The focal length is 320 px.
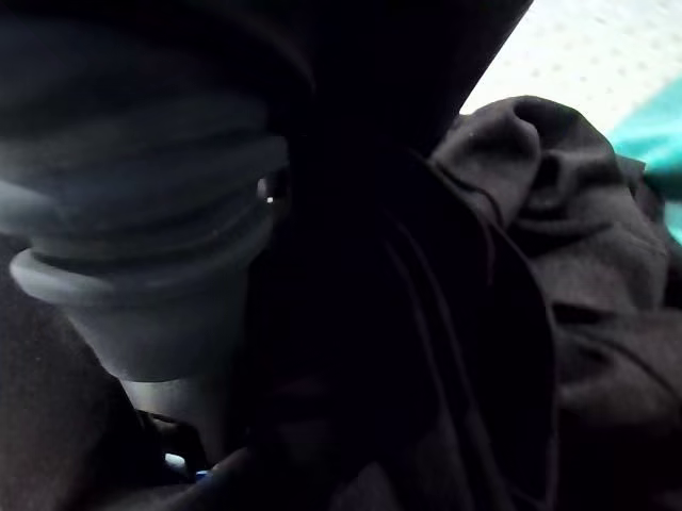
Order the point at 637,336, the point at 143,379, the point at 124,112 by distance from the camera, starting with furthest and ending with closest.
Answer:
the point at 637,336
the point at 143,379
the point at 124,112

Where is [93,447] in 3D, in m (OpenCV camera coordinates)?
(-0.061, 0.046, 0.082)

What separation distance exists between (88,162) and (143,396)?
0.051 metres

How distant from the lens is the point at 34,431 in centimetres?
8.1

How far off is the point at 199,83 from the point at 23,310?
90 millimetres

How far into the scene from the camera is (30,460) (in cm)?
8.4

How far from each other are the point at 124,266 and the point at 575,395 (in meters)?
0.115

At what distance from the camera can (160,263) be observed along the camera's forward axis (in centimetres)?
5.6

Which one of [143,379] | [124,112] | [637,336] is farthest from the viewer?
[637,336]

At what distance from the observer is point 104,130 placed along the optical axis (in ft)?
0.145

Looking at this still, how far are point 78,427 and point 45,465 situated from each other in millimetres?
16

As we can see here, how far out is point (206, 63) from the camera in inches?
1.78

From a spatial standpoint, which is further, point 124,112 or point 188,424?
point 188,424

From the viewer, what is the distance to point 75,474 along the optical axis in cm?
8.4

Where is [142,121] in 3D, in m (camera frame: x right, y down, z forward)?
(-0.026, -0.021, 0.045)

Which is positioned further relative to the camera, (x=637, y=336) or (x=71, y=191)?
(x=637, y=336)

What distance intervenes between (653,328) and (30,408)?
0.567 ft

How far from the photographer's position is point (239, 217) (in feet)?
0.198

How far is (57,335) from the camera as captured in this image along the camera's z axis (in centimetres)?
8.9

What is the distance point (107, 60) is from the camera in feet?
0.130

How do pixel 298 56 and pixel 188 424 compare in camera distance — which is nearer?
pixel 298 56

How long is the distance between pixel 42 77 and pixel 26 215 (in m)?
0.021

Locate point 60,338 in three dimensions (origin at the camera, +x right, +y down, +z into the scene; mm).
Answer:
(-75, 19, 89)
